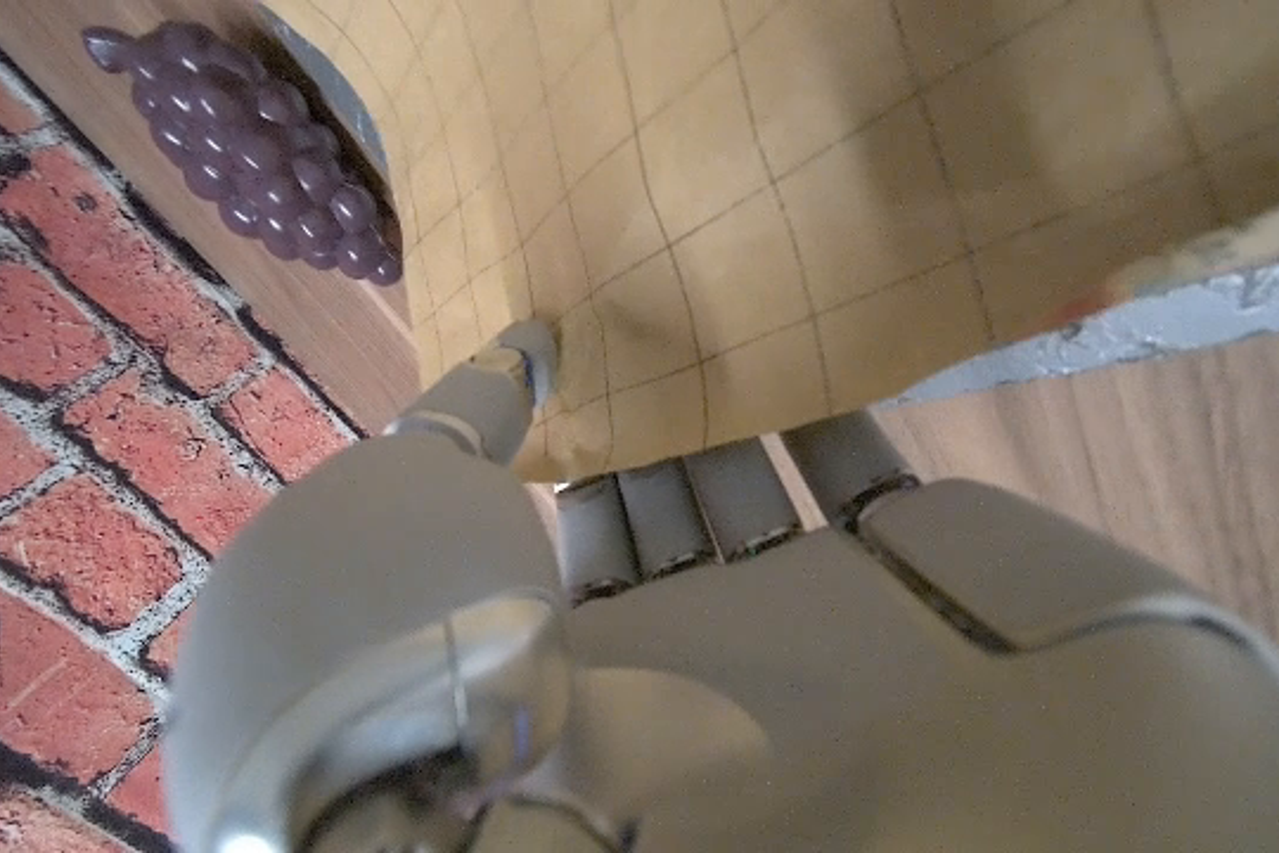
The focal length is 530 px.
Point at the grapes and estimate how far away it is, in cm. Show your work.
Location: (261, 155)
Edge pixels: (194, 195), (305, 99)
Size in pixels = √((305 - 194)² + (195 - 99)²) = 147 px
Physical size ≈ 6.2 cm
Distance = focal length · physical size / size in pixels = 530 · 6.2 / 147 = 22.4 cm
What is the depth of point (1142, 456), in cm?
16.1
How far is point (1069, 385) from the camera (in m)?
0.158
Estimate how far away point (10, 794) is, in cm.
31.5
